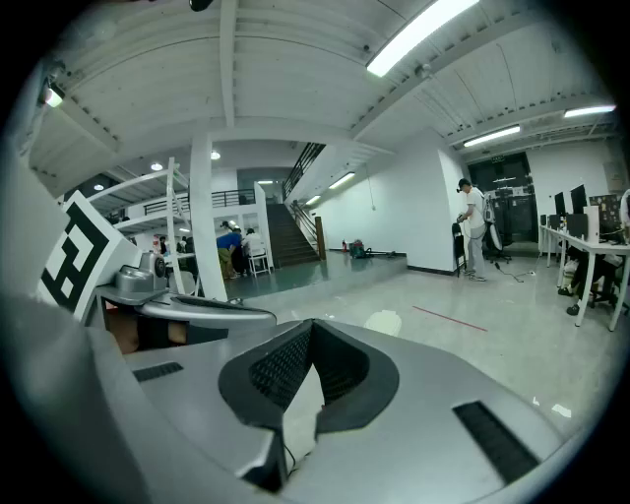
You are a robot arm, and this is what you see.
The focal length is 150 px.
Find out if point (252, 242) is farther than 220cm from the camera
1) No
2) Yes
2)
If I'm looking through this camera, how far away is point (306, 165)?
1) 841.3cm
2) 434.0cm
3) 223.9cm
2)
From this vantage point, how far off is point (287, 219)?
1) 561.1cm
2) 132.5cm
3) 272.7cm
1)
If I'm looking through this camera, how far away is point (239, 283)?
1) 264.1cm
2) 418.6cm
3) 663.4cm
1)
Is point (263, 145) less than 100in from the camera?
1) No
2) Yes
1)
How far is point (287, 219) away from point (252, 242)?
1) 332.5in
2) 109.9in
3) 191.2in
2)
